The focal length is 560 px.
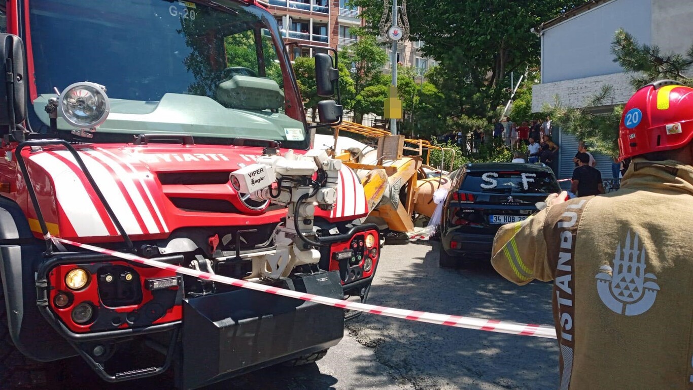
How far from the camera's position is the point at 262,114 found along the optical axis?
4445mm

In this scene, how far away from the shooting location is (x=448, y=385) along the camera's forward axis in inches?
165

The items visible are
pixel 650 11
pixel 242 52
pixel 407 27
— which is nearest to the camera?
pixel 242 52

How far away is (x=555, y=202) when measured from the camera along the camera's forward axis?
6.91 feet

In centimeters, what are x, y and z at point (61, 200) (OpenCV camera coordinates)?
(-142, 3, 279)

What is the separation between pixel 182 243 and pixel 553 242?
205 centimetres

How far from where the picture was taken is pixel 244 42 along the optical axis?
472 centimetres

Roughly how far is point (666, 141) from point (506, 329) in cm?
118

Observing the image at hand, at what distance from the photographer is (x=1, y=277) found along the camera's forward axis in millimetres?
2936

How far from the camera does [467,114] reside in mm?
23734

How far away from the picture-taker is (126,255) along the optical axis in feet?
9.17

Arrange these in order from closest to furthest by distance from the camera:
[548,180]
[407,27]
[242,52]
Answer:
1. [242,52]
2. [548,180]
3. [407,27]

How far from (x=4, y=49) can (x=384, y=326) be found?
4.05m

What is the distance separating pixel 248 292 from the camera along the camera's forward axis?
3.16 metres

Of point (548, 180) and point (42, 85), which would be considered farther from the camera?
point (548, 180)

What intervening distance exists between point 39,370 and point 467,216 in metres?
5.75

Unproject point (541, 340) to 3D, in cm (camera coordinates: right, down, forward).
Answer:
(183, 137, 524)

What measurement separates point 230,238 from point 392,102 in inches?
413

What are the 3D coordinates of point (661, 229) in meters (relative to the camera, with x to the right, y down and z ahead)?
(0.94, 0.10, 1.65)

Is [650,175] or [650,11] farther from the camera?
[650,11]

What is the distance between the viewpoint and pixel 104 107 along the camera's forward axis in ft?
10.4

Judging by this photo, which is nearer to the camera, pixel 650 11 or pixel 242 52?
pixel 242 52

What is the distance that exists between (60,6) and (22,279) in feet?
6.19
